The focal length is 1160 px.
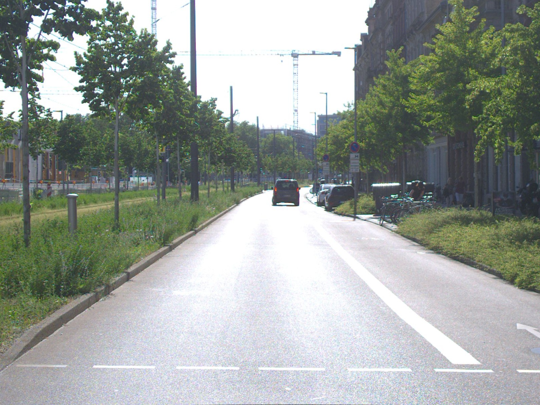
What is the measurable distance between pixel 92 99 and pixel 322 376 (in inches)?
714

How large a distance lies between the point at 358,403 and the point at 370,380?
1.01m

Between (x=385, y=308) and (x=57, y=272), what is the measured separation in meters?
4.12

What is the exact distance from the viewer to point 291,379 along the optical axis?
9.16 m

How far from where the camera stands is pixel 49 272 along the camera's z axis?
13983 mm

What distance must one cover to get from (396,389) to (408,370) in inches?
36.8

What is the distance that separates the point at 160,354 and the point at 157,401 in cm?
223

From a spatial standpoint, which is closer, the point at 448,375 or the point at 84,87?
the point at 448,375

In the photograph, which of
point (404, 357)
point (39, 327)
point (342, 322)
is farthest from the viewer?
point (342, 322)

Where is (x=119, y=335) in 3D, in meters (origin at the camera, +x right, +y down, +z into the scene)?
(-1.50, 1.32, 11.55)

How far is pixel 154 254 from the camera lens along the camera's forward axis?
21920 millimetres

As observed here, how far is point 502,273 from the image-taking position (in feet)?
68.3

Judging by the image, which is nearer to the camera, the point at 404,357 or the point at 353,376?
the point at 353,376

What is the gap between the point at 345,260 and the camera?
23628mm

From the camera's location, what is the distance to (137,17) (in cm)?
2610

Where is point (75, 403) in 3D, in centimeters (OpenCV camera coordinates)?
(-134, 138, 800)

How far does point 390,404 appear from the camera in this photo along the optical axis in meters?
8.11

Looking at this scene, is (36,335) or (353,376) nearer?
(353,376)

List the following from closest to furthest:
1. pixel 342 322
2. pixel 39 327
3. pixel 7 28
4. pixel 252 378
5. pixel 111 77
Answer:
pixel 252 378 → pixel 39 327 → pixel 342 322 → pixel 7 28 → pixel 111 77

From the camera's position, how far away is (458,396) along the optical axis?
8550 mm

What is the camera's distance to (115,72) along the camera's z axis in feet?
85.5

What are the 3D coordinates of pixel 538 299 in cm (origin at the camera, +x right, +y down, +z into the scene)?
(379, 136, 1630)

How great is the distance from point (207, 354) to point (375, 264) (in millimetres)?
12565
